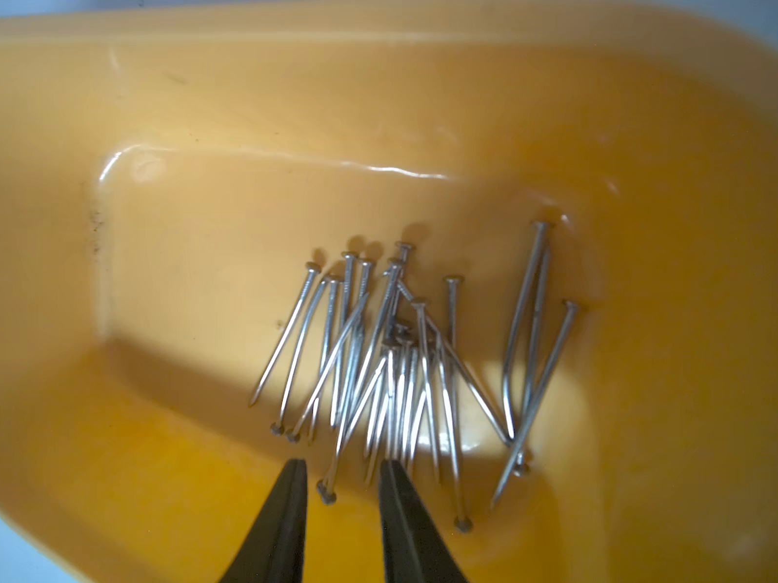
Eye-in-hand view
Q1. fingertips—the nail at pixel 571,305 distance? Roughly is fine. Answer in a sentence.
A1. Measured at the fingertips, my distance to the nail at pixel 571,305 is 84 millimetres.

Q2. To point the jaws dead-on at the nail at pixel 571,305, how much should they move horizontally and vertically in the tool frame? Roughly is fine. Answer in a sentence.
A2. Aligning the claw with the nail at pixel 571,305 in the tool frame takes 70 millimetres to the right and 39 millimetres up.

